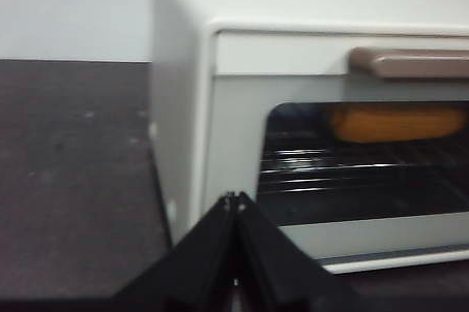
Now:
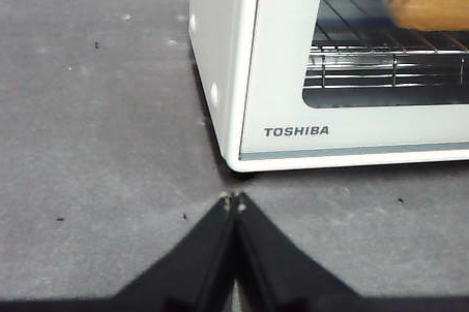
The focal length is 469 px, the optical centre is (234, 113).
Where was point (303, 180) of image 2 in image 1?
hidden
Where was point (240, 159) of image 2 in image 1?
hidden
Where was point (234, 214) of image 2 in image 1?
on the gripper
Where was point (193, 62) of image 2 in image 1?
[153, 162]
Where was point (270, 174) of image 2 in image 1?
hidden
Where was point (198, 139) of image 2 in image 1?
[157, 248]
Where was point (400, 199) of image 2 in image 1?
hidden
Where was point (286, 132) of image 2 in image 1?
hidden
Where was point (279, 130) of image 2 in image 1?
hidden
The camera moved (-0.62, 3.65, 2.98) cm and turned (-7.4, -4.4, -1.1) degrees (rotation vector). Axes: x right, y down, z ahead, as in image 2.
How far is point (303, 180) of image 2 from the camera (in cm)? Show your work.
Match in image 1: hidden, so can't triangulate
Depth by eye ≈ 33.0 cm
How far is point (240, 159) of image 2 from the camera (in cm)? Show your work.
Match in image 1: hidden, so can't triangulate
Depth by eye ≈ 28.7 cm
